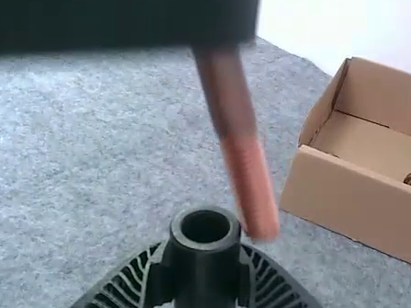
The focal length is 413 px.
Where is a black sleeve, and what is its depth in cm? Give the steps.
Pixel: (203, 271)
Edges: (159, 265), (240, 278)
Apparent size = √((240 - 159)² + (278 - 265)²) = 82 px
Physical size ≈ 2.4 cm
Distance from the camera = focal length · physical size / apparent size = 413 · 2.4 / 82 = 12.1 cm
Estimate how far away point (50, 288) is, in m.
0.271
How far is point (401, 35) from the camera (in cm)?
45.7
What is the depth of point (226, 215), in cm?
12.2
